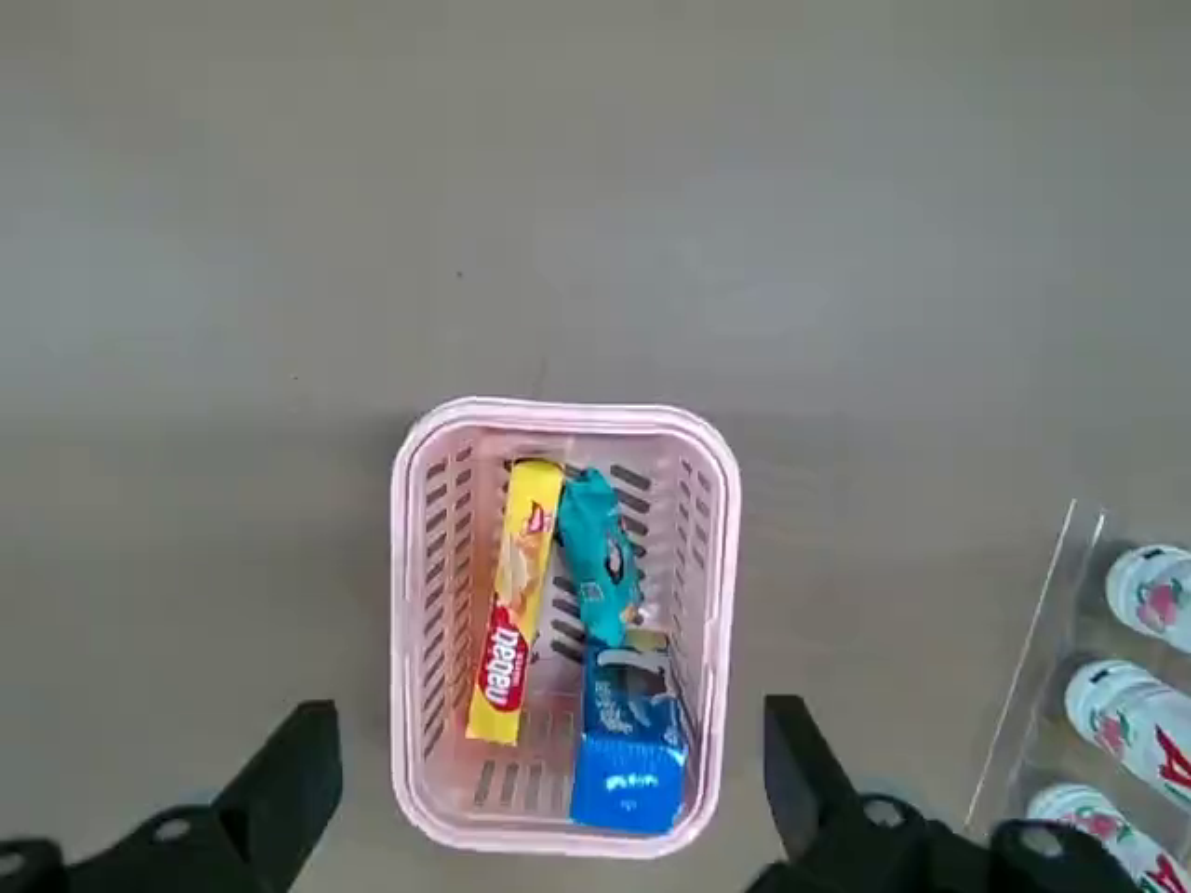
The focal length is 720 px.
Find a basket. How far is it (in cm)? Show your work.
Pixel: (568, 410)
Edges: (549, 855), (570, 404)
Apparent size = √((570 - 549)² + (855 - 404)²) = 451 px
Actual size ≈ 27.8 cm
Depth = focal length · actual size / apparent size = 720 · 27.8 / 451 = 44.4 cm
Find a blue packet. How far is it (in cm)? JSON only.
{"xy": [624, 769], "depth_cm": 40.2}
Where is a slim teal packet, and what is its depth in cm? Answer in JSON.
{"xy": [600, 559], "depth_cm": 52.0}
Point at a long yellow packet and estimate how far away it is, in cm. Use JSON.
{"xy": [507, 605], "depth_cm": 47.8}
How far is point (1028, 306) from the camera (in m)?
0.540
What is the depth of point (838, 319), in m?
0.544
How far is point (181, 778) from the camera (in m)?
0.602
